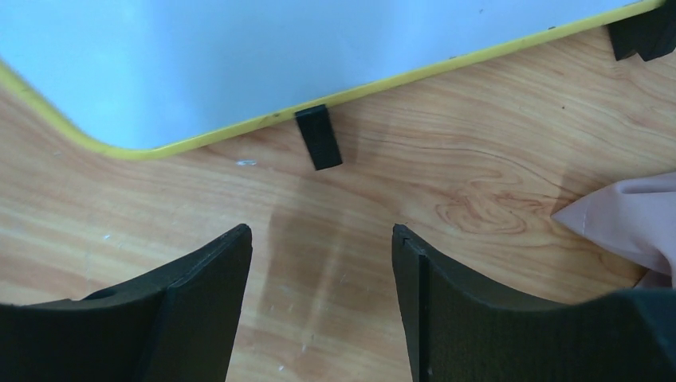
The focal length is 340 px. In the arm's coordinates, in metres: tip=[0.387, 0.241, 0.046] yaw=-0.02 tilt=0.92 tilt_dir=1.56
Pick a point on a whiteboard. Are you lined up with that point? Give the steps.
Whiteboard: pixel (158, 71)
Spot straight below the gripper: (323, 230)
Gap right in the picture ≈ -0.054 m
Gap up in the picture ≈ 0.058 m
Picture right, in the arm's axes = (cos(yaw), sin(yaw)) = (cos(-0.02), sin(-0.02)) = (1.000, -0.020)
Picture up, in the arm's axes = (-sin(yaw), cos(yaw)) = (0.020, 1.000)
Move = gap right × picture right + gap up × picture up = -0.054 × (1.000, -0.020) + 0.058 × (0.020, 1.000) = (-0.053, 0.059) m
New position = tip + move = (0.387, 0.241) + (-0.053, 0.059) = (0.334, 0.300) m
Distance to move = √((-0.053)² + 0.059²) = 0.079 m
Lined up (within 0.02 m)? 0.079 ≥ 0.02, so no
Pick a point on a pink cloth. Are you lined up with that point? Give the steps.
Pink cloth: pixel (622, 216)
Spot straight below the gripper: (323, 230)
Gap right in the picture ≈ 0.125 m
Gap up in the picture ≈ 0.007 m
Picture right, in the arm's axes = (cos(yaw), sin(yaw)) = (cos(-0.02), sin(-0.02)) = (1.000, -0.020)
Picture up, in the arm's axes = (-sin(yaw), cos(yaw)) = (0.020, 1.000)
Move = gap right × picture right + gap up × picture up = 0.125 × (1.000, -0.020) + 0.007 × (0.020, 1.000) = (0.125, 0.005) m
New position = tip + move = (0.387, 0.241) + (0.125, 0.005) = (0.512, 0.246) m
Distance to move = √(0.125² + 0.005²) = 0.125 m
Lined up (within 0.02 m)? 0.125 ≥ 0.02, so no
